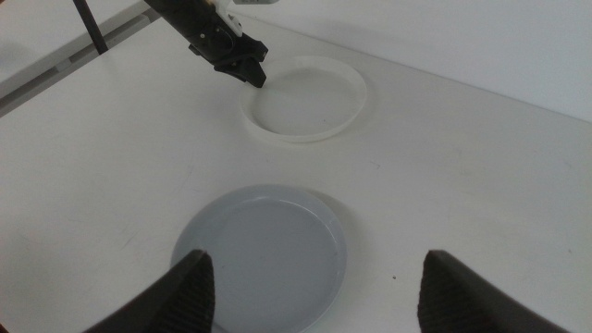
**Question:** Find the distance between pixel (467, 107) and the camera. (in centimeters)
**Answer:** 57.3

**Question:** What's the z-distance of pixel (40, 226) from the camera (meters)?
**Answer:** 0.519

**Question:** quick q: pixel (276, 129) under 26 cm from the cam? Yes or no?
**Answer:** no

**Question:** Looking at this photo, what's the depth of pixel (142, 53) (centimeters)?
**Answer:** 73.2

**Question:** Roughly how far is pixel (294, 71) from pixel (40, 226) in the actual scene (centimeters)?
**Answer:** 40.6

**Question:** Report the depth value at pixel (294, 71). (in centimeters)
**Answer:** 65.1

